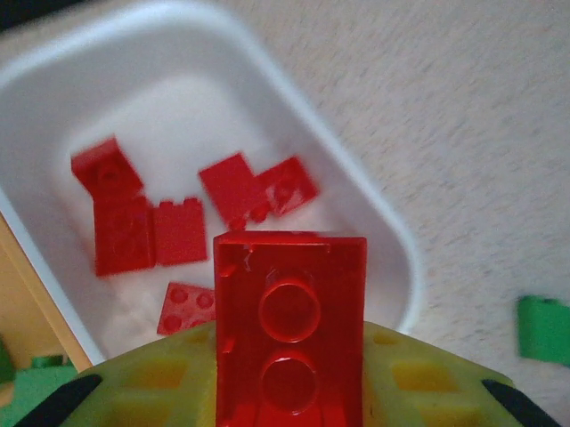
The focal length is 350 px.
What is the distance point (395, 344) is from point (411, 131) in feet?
0.778

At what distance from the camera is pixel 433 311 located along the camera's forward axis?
0.798ft

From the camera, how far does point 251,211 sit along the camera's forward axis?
0.216 meters

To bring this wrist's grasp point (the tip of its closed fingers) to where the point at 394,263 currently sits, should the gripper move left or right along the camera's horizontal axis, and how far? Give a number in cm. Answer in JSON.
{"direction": "right", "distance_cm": 5.9}

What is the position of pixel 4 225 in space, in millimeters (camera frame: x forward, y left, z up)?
(166, 136, -6)

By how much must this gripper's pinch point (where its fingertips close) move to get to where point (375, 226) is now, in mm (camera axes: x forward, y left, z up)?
(107, -51, 27)

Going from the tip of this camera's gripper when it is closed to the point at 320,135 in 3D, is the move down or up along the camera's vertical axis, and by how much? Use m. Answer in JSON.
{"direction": "up", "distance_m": 0.078}

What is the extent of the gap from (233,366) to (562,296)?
0.948 feet

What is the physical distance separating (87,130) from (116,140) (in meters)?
0.044

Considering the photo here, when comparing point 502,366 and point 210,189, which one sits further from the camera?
point 502,366

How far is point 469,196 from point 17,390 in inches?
12.07

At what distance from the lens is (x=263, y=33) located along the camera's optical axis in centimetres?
28.6

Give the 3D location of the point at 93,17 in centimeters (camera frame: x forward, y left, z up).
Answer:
(27.3, 15.2, 15.6)

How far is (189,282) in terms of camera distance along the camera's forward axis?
229mm

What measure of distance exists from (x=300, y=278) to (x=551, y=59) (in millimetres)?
376

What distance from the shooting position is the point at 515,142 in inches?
11.29

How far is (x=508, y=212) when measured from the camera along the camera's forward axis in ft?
0.884

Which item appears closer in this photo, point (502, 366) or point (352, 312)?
point (352, 312)

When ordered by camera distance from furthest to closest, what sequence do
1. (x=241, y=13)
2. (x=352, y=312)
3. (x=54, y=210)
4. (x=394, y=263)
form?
(x=241, y=13), (x=54, y=210), (x=394, y=263), (x=352, y=312)

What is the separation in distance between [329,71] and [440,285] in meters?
0.188

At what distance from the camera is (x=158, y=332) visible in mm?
199

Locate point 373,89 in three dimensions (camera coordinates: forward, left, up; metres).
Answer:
(0.284, -0.073, 0.102)

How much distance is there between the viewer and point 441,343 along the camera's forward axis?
0.781 feet

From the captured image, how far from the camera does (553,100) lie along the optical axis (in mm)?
302

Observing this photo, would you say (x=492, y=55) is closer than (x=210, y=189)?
No

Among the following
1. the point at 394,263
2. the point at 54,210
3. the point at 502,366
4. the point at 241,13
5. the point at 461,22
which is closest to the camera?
the point at 394,263

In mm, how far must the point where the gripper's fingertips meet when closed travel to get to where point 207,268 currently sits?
148
